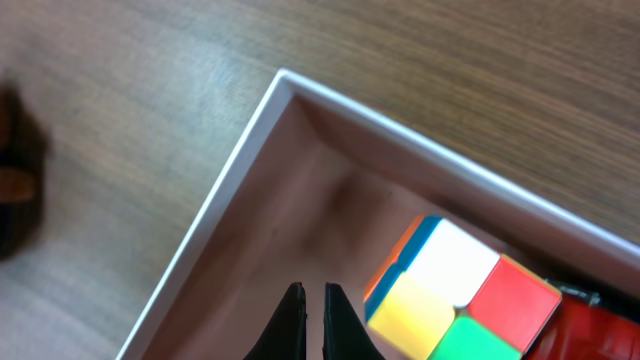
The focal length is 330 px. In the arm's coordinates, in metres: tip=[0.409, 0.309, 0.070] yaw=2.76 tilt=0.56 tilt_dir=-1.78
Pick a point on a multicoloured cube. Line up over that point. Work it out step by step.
Multicoloured cube: pixel (460, 294)
Spot straight below the gripper: (332, 262)
Offset right in the picture ≈ 0.048 m
Offset up in the picture ≈ -0.003 m
Picture right, in the arm's axes = (cos(yaw), sin(yaw)) = (cos(2.76), sin(2.76)) = (-0.928, 0.372)
Picture up, in the arm's axes = (-sin(yaw), cos(yaw)) = (-0.372, -0.928)
Move = offset right × picture right + offset up × picture up = 0.048 × (-0.928, 0.372) + (-0.003) × (-0.372, -0.928) = (-0.043, 0.021) m
New position = tip + move = (0.409, 0.309) + (-0.043, 0.021) = (0.366, 0.330) m
Length of the move = √((-0.043)² + 0.021²) = 0.048 m
Already lined up (within 0.02 m)? 0.048 ≥ 0.02, so no
